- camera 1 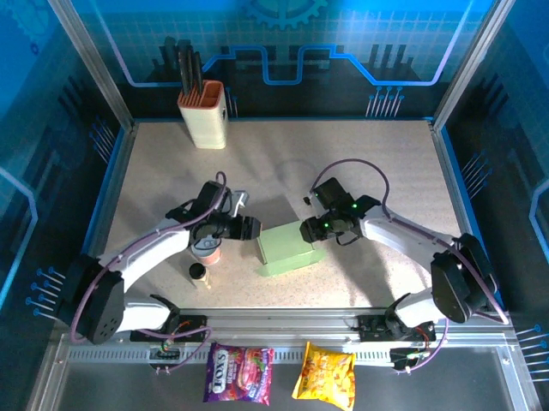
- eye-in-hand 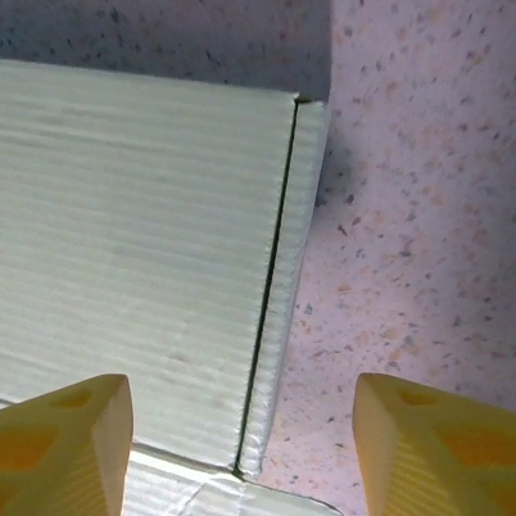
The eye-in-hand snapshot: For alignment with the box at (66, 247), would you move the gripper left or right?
Left
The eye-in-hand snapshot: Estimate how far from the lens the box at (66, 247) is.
142 mm
